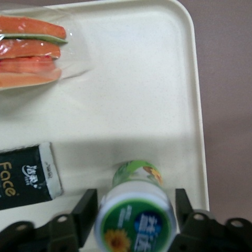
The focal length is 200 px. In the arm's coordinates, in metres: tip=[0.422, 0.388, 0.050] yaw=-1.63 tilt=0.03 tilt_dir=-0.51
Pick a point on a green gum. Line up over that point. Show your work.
Green gum: pixel (135, 215)
Spot straight below the gripper: (137, 195)
Error right in the picture ≈ 0.000 m
Error up in the picture ≈ 0.000 m
Picture right, in the arm's axes = (cos(yaw), sin(yaw)) = (cos(-1.63), sin(-1.63)) = (-0.059, -0.998)
Picture up, in the arm's axes = (-sin(yaw), cos(yaw)) = (0.998, -0.059)
Move = error right × picture right + error up × picture up = 0.000 × (-0.059, -0.998) + 0.000 × (0.998, -0.059) = (0.000, 0.000) m
Target = tip + move = (0.422, 0.388) + (0.000, 0.000) = (0.422, 0.388) m
Distance to move = √(0.000² + 0.000²) = 0.000 m
Lined up before moving (within 0.02 m)? 0.000 < 0.02, so yes
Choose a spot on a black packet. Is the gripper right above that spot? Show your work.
Black packet: pixel (17, 178)
Spot straight below the gripper: (137, 195)
Error right in the picture ≈ -0.108 m
Error up in the picture ≈ 0.008 m
Picture right, in the arm's axes = (cos(yaw), sin(yaw)) = (cos(-1.63), sin(-1.63)) = (-0.059, -0.998)
Picture up, in the arm's axes = (-sin(yaw), cos(yaw)) = (0.998, -0.059)
Move = error right × picture right + error up × picture up = -0.108 × (-0.059, -0.998) + 0.008 × (0.998, -0.059) = (0.014, 0.107) m
Target = tip + move = (0.422, 0.388) + (0.014, 0.107) = (0.436, 0.495) m
Distance to move = √(0.014² + 0.107²) = 0.108 m
Lined up (within 0.02 m)? 0.108 ≥ 0.02, so no
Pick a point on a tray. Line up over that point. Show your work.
Tray: pixel (137, 99)
Spot straight below the gripper: (137, 195)
Error right in the picture ≈ -0.001 m
Error up in the picture ≈ 0.075 m
Picture right, in the arm's axes = (cos(yaw), sin(yaw)) = (cos(-1.63), sin(-1.63)) = (-0.059, -0.998)
Picture up, in the arm's axes = (-sin(yaw), cos(yaw)) = (0.998, -0.059)
Move = error right × picture right + error up × picture up = -0.001 × (-0.059, -0.998) + 0.075 × (0.998, -0.059) = (0.075, -0.003) m
Target = tip + move = (0.422, 0.388) + (0.075, -0.003) = (0.497, 0.385) m
Distance to move = √(0.075² + (-0.003)²) = 0.075 m
Lined up before moving (within 0.02 m)? 0.075 ≥ 0.02, so no
